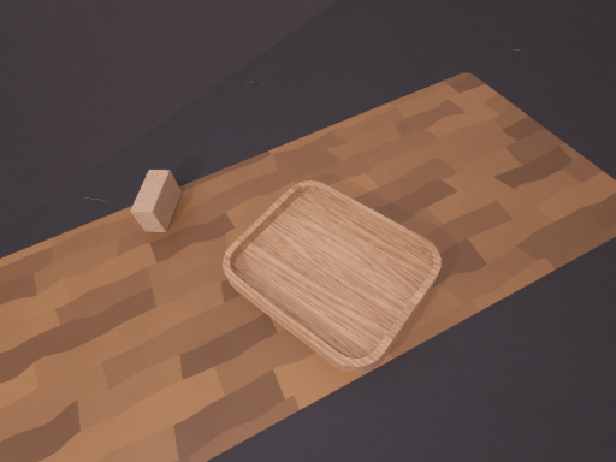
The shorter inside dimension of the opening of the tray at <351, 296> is 5.6 in.
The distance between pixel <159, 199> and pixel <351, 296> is 9.5 in.
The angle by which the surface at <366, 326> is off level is 0 degrees.
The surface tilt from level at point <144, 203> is 0 degrees.
